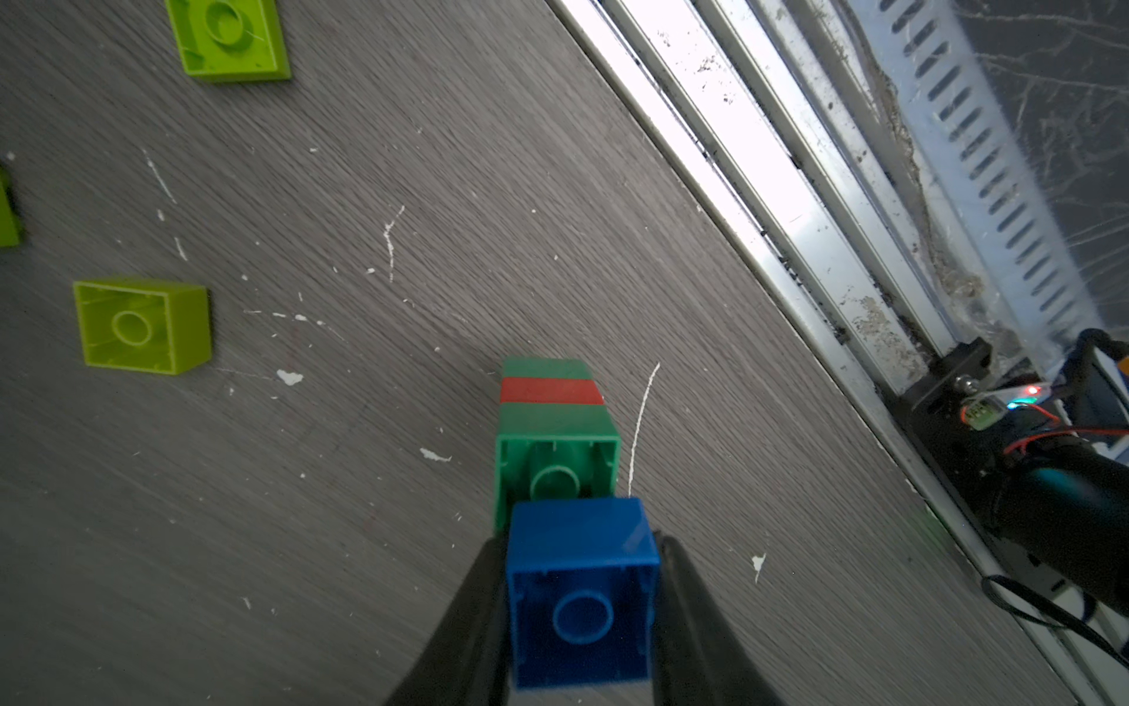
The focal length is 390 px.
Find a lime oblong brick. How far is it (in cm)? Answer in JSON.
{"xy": [143, 319], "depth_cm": 15.4}
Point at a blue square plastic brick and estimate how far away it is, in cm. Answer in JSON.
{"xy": [582, 557], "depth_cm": 8.0}
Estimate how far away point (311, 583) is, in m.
0.216
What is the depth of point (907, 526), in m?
0.250
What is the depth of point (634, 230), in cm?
18.7
